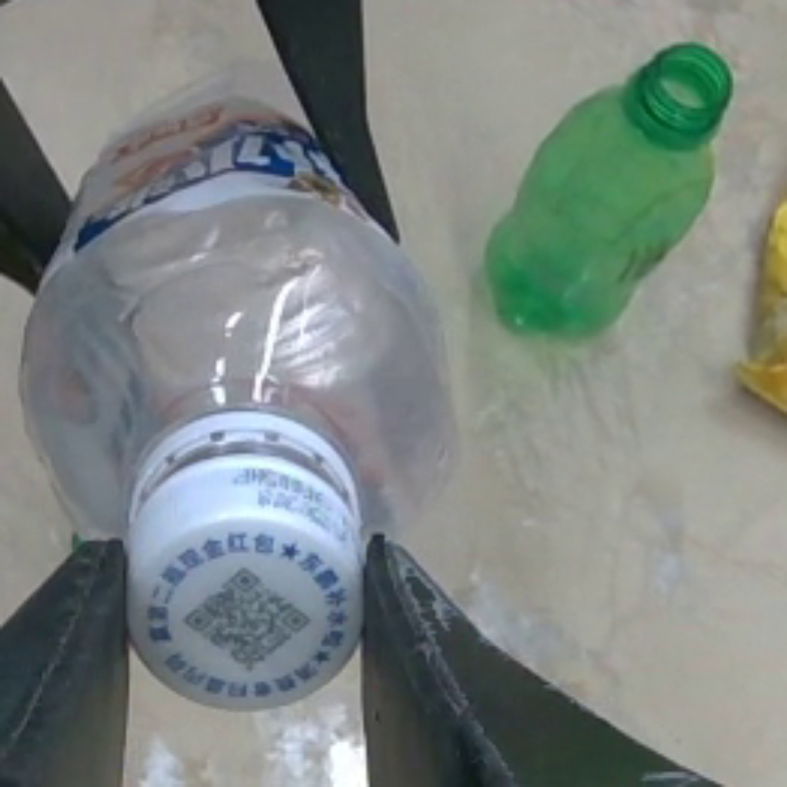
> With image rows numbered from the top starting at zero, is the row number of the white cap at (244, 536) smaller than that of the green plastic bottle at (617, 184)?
no
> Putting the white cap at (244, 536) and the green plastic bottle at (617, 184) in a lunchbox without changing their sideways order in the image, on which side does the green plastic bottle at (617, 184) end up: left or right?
right
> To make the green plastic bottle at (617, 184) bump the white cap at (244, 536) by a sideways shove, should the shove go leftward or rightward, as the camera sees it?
leftward
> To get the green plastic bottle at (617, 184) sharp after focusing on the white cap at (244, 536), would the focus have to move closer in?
no
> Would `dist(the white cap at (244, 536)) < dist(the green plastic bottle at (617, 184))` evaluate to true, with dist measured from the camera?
yes
